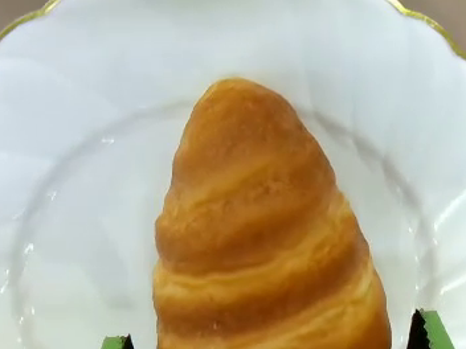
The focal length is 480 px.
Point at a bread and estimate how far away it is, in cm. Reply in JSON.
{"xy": [269, 298], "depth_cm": 11.4}
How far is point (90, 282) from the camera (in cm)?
14.9
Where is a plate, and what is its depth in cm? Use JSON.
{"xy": [40, 179], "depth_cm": 13.2}
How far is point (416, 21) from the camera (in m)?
0.114
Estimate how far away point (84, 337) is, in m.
0.158
